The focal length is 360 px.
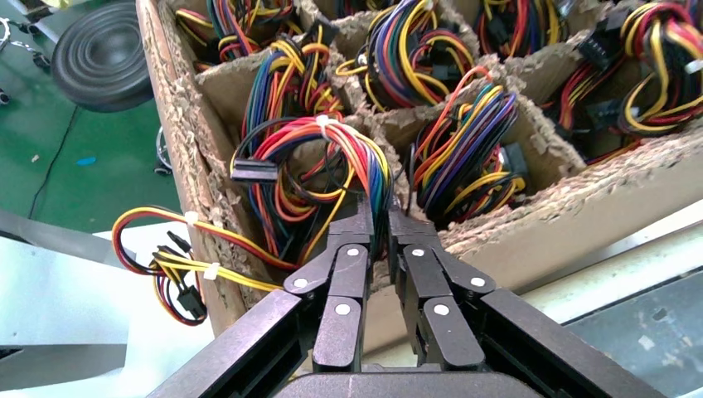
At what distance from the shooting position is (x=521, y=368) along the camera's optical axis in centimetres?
8.4

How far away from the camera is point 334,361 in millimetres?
73

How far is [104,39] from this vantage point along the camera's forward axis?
0.786 metres

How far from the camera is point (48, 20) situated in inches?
48.69

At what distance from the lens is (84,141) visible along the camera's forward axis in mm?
1368

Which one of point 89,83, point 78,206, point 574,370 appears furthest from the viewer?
point 78,206

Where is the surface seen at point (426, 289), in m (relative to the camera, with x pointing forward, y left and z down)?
(0.095, -0.019, 0.023)

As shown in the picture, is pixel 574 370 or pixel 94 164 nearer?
pixel 574 370

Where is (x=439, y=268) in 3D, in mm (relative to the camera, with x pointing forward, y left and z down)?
(104, -25, 19)

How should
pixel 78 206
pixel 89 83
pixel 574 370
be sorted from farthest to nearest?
pixel 78 206
pixel 89 83
pixel 574 370

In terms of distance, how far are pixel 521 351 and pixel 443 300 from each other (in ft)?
0.068

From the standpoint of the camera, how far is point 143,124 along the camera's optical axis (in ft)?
4.489

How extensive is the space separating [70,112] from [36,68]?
0.323m

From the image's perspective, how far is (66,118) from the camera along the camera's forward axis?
4.654 ft

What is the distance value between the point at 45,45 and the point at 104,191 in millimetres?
843

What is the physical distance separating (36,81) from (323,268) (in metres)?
1.994

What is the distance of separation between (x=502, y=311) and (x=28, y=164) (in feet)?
5.899

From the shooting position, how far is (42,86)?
58.60 inches

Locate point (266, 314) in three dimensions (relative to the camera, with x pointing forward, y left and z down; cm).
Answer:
(8.7, 2.1, 2.7)

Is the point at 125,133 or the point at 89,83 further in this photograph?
the point at 125,133

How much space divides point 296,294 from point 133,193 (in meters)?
1.395

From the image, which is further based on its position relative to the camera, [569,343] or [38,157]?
[38,157]

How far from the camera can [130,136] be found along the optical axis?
1.354 metres
